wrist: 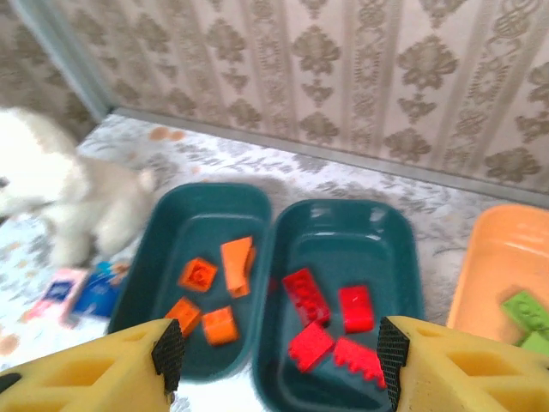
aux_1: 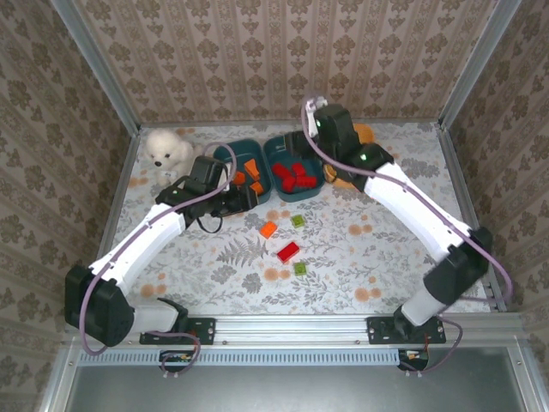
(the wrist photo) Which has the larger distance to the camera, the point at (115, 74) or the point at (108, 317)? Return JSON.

{"answer": "point at (115, 74)"}

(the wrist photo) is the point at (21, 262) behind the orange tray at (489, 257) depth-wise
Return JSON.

{"answer": true}

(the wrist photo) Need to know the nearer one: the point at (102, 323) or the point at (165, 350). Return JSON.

{"answer": "point at (165, 350)"}

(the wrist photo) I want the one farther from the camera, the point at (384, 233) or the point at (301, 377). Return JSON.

{"answer": "point at (384, 233)"}

